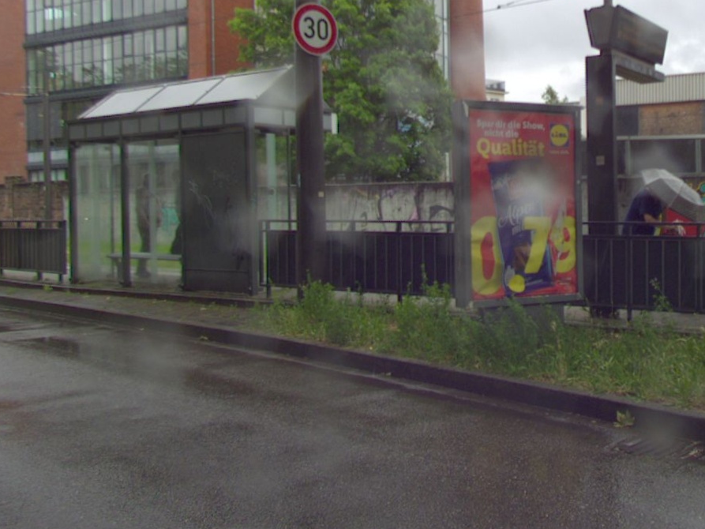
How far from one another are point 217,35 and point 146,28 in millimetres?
3882

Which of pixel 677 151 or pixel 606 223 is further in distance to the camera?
pixel 677 151

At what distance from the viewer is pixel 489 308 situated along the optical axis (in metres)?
7.11

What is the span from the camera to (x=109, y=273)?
14.1 meters

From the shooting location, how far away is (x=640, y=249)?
7417mm

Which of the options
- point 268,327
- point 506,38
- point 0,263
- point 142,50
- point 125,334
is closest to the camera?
point 506,38

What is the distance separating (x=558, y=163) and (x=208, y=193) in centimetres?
564

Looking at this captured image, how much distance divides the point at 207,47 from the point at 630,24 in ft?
109

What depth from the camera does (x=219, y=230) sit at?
1126cm

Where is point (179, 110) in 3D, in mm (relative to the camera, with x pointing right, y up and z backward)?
(-2405, 2134, -11558)

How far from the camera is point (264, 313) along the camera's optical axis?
30.4ft

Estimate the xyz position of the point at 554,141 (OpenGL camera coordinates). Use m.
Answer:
(1.93, 1.14, -7.29)

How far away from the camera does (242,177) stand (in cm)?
1090

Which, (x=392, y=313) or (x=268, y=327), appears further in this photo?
(x=268, y=327)

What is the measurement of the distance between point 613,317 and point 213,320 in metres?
4.83

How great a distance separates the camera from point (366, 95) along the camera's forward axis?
32.2 meters

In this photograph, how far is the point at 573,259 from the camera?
7363mm

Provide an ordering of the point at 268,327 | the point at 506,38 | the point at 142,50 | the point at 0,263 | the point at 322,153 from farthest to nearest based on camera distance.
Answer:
the point at 142,50 > the point at 322,153 > the point at 0,263 > the point at 268,327 > the point at 506,38

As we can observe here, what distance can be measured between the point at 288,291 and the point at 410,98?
23.9 meters

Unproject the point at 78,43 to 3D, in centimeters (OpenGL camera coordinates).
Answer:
(-1419, 1140, -4358)

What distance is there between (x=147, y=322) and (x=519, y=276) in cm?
521

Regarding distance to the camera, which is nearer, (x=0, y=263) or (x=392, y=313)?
(x=392, y=313)

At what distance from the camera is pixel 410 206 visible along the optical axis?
2046 cm
